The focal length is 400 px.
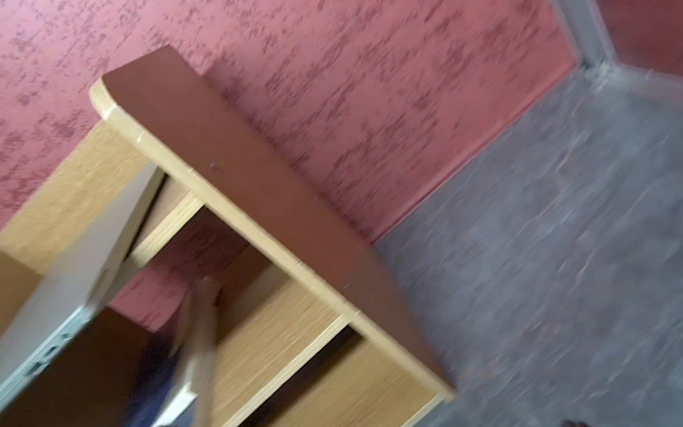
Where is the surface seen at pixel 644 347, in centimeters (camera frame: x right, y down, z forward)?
(25.8, 10.6, 31.9)

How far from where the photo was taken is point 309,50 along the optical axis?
554 millimetres

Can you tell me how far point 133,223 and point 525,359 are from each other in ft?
1.21

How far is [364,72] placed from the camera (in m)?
0.58

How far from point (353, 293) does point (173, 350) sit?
232 millimetres

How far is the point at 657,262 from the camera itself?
1.157ft

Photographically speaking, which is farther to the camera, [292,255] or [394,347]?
[394,347]

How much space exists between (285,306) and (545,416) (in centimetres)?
26.0

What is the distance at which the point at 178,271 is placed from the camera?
68.8 cm

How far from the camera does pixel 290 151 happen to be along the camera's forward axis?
2.030 ft

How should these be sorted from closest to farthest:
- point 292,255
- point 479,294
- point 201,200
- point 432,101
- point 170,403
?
point 201,200 < point 292,255 < point 170,403 < point 479,294 < point 432,101

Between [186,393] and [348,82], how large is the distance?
42.4 centimetres

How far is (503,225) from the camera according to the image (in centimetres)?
51.1

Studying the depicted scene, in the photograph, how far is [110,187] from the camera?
0.50m

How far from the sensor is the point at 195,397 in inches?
15.01

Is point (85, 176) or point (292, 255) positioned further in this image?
point (85, 176)

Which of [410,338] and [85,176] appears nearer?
[410,338]

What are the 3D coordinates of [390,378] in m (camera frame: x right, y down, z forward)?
(0.058, 0.181, 0.457)

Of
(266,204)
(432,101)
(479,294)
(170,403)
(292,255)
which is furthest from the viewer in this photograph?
(432,101)

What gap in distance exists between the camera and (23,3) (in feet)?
1.60

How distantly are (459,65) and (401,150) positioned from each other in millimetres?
148

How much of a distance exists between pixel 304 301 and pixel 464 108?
0.41 m

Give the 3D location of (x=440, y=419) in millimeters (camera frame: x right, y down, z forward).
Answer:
(104, 201, 405)
